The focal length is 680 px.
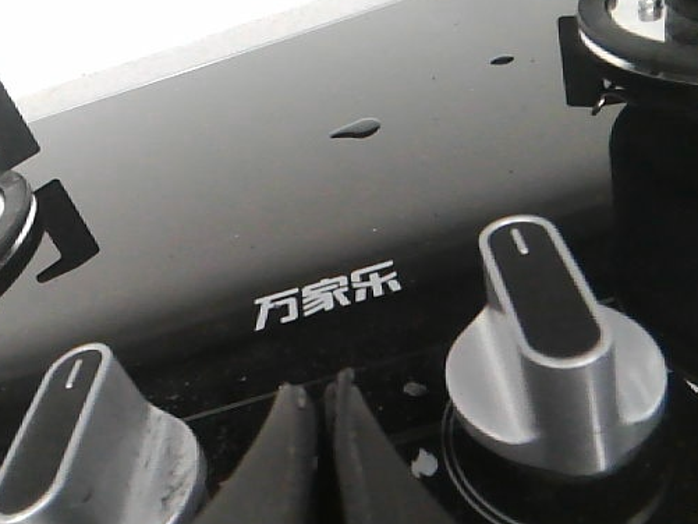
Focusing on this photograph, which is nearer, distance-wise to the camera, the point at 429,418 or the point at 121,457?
the point at 121,457

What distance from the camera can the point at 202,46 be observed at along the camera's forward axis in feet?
1.577

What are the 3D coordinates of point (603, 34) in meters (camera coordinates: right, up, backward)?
(0.101, 0.091, -0.276)

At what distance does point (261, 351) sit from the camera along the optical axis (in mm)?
192

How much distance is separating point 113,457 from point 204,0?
1.428 feet

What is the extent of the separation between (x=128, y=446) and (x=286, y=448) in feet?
0.219

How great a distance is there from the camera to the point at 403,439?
6.12 inches

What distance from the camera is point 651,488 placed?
133 mm

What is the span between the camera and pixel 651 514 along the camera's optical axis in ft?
0.424

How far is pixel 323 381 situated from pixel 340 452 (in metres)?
0.090

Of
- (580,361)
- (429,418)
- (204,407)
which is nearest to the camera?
(580,361)

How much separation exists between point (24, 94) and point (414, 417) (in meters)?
0.468

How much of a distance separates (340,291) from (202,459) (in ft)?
0.243

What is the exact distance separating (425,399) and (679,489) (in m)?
0.054

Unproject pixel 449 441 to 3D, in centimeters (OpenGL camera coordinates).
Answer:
(2.2, -3.9, -15.3)

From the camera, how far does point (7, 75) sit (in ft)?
1.656

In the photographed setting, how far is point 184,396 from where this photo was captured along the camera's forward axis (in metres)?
0.187

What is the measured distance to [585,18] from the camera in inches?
11.48

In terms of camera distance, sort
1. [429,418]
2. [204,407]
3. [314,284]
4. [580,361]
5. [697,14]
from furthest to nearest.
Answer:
1. [697,14]
2. [314,284]
3. [204,407]
4. [429,418]
5. [580,361]

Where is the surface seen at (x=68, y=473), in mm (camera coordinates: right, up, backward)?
(-49, -37, -120)

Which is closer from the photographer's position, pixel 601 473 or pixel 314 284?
pixel 601 473

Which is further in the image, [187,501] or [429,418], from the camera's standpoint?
[429,418]

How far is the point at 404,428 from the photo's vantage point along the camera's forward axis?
158 mm
